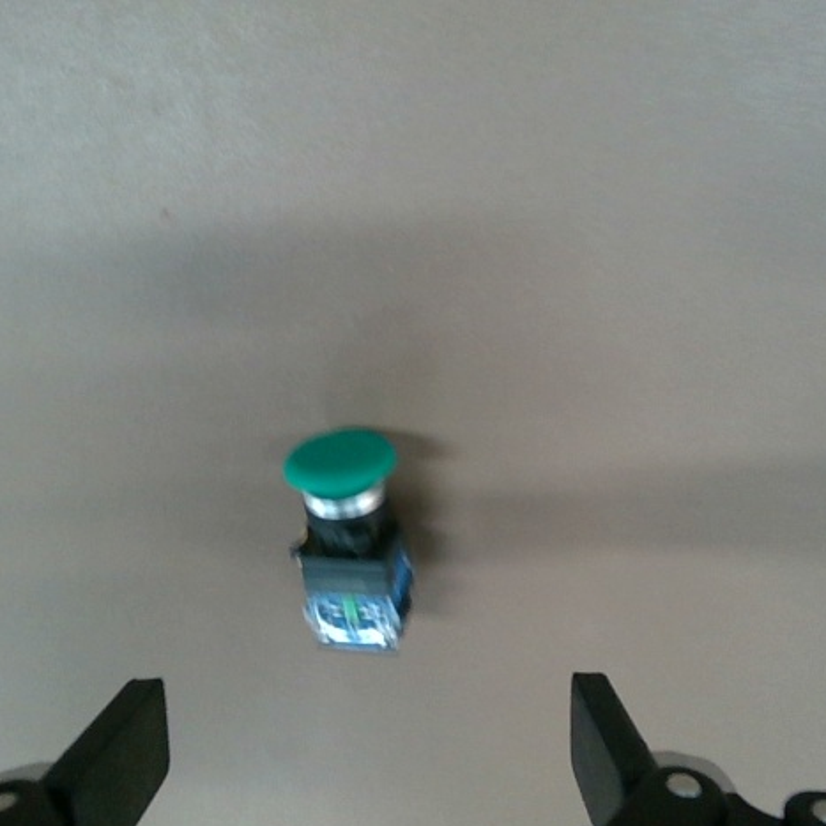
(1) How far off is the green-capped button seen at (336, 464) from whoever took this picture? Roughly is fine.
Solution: It's 0.23 metres away.
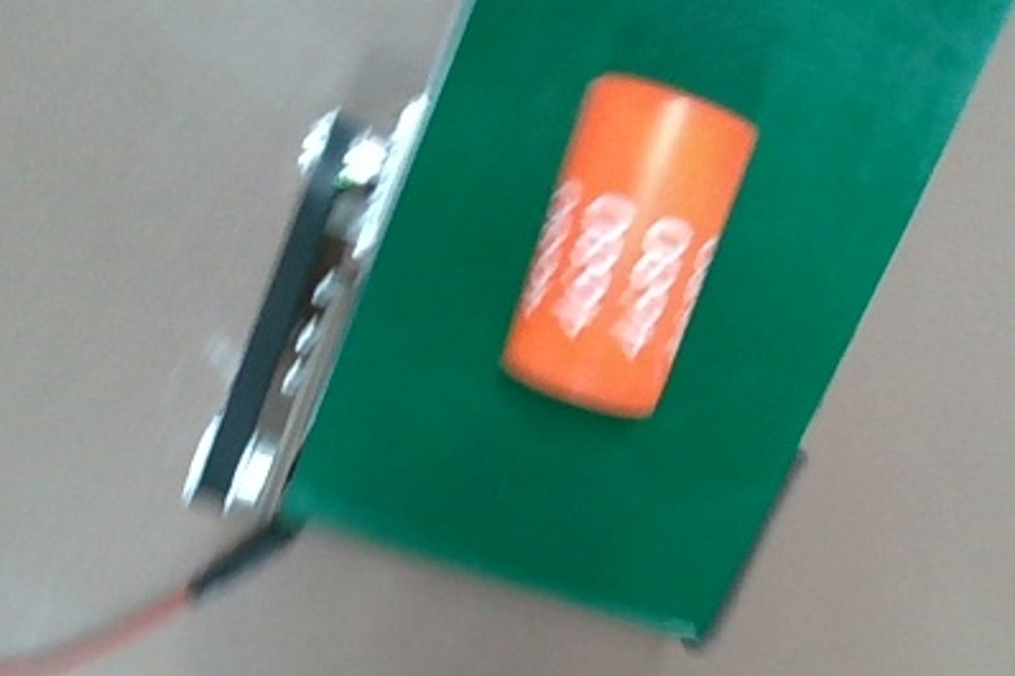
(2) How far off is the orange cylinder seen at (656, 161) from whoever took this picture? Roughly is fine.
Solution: It's 0.25 metres away.
